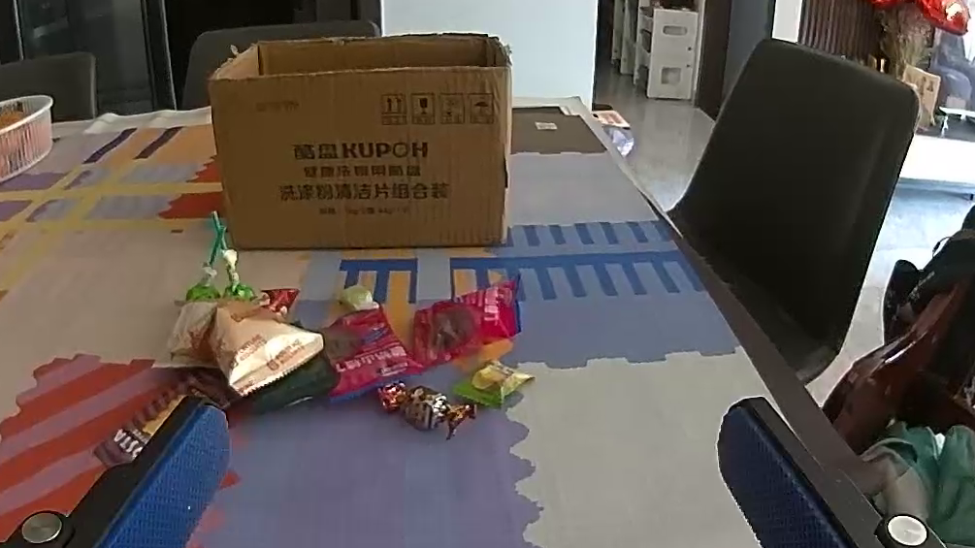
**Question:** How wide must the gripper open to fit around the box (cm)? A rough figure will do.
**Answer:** 23

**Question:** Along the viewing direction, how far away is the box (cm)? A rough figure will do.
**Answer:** 44

